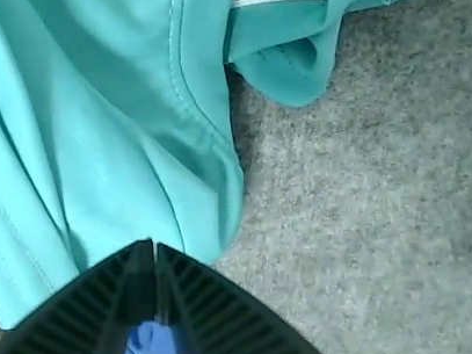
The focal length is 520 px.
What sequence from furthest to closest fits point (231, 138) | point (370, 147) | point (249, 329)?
point (370, 147) → point (231, 138) → point (249, 329)

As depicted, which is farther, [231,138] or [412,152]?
[412,152]

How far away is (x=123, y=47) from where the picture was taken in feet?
0.500

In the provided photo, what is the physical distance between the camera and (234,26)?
7.09 inches

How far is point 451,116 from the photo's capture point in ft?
0.692

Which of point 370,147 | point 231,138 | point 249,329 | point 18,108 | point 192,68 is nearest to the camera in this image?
point 249,329

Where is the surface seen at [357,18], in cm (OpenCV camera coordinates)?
(4.5, -6.0, 20.1)

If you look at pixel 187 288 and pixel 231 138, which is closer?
pixel 187 288

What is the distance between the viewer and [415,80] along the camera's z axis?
0.680 ft

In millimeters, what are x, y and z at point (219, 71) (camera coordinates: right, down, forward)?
(-6, -37, 182)

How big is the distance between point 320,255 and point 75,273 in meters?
0.104

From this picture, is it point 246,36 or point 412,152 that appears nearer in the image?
point 246,36

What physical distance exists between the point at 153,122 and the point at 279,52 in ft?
0.160

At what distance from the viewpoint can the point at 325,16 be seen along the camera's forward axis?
16.5 cm

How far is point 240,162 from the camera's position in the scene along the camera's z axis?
21.4cm

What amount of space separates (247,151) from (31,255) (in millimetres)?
95

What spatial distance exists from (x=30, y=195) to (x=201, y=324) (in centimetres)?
6.9

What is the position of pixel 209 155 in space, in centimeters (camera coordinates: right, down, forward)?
(-0.9, -0.8, 18.0)

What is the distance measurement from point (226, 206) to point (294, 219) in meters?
0.044

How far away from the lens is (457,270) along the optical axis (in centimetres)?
22.7

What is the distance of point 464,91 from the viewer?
0.209 meters

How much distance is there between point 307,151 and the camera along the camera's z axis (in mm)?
213

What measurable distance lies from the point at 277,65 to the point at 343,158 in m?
0.055
